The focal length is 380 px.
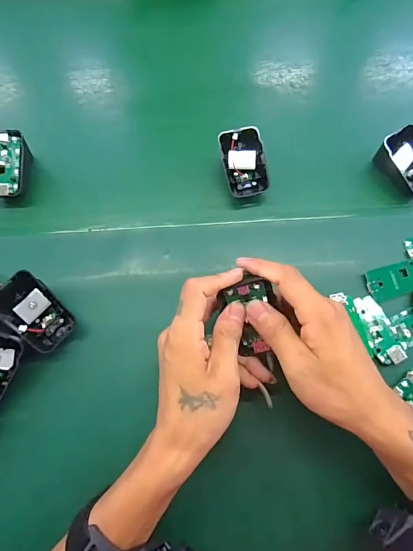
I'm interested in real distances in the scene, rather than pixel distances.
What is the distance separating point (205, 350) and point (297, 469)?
142 millimetres

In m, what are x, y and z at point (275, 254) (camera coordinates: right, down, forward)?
(0.070, -0.021, 0.380)

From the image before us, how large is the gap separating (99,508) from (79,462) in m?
0.087

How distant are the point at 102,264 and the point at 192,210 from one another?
12.0 cm

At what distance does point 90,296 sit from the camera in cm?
36.0

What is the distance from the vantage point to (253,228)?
0.393 meters

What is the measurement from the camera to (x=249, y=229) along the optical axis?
0.393 meters

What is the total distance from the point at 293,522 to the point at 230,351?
0.517 feet

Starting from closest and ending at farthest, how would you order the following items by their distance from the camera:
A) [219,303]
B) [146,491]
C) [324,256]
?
1. [146,491]
2. [219,303]
3. [324,256]

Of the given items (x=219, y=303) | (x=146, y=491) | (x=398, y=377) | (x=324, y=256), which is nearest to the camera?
(x=146, y=491)

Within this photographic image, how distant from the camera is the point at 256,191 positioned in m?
0.397

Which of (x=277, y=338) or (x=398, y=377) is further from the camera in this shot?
(x=398, y=377)

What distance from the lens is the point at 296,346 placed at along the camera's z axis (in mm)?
278

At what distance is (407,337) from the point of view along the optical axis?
352 millimetres

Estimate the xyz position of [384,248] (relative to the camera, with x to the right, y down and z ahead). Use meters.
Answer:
(0.179, -0.028, 0.378)

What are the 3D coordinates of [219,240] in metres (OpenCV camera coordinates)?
(0.014, -0.037, 0.391)

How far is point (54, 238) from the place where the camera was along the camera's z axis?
38.3cm

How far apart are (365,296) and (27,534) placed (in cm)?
35.9

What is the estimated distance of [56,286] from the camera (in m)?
0.346

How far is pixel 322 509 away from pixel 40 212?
0.400 m

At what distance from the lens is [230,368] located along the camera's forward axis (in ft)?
0.915

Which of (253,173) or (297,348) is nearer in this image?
(297,348)

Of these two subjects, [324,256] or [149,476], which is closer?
[149,476]
